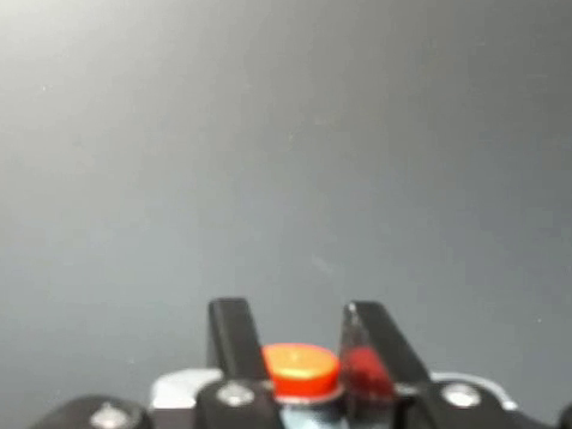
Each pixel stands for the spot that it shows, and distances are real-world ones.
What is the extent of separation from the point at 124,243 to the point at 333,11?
14.2 centimetres

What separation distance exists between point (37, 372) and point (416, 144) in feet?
0.61

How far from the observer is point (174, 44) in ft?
1.23

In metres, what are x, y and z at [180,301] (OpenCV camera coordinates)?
(-0.041, 0.034, 0.339)

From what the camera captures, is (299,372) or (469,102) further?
(469,102)

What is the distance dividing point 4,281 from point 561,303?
22.6cm

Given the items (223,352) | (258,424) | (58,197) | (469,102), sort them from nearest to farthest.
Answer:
1. (258,424)
2. (223,352)
3. (58,197)
4. (469,102)

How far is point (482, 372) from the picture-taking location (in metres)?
0.36

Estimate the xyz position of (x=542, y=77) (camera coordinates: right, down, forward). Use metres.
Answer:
(0.110, -0.060, 0.414)

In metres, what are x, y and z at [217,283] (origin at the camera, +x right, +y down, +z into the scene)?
(-0.027, 0.027, 0.345)

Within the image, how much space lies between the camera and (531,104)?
0.41m

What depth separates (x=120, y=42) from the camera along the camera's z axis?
0.37 meters

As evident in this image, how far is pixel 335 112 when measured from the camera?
383mm

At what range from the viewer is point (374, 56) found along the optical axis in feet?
1.30

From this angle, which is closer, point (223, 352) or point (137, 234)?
point (223, 352)

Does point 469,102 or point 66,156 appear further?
point 469,102

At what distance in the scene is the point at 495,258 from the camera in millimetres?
380

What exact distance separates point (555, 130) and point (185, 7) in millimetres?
169

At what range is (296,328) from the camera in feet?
1.14

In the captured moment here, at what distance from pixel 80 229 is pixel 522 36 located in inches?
8.54

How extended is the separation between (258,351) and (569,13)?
33.2 centimetres

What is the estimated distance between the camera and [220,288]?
1.132 feet

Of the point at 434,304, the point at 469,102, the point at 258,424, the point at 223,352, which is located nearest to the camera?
the point at 258,424
